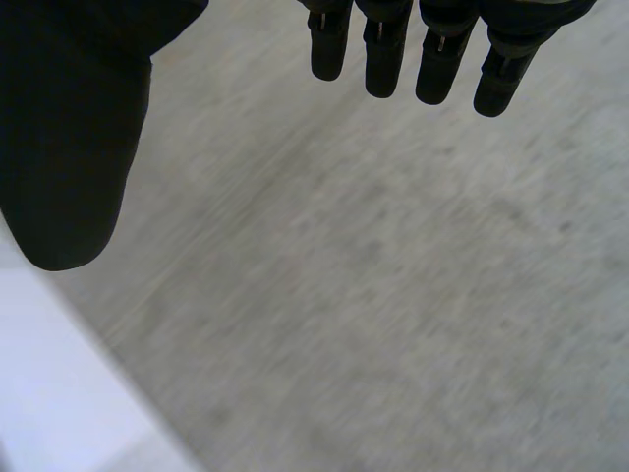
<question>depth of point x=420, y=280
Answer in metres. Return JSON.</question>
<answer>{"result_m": 0.530}</answer>
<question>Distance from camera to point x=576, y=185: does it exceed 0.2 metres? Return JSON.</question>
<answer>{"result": true}</answer>
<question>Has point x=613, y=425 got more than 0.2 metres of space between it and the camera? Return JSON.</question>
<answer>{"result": true}</answer>
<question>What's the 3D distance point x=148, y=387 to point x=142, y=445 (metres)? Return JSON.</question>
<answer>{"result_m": 0.075}</answer>
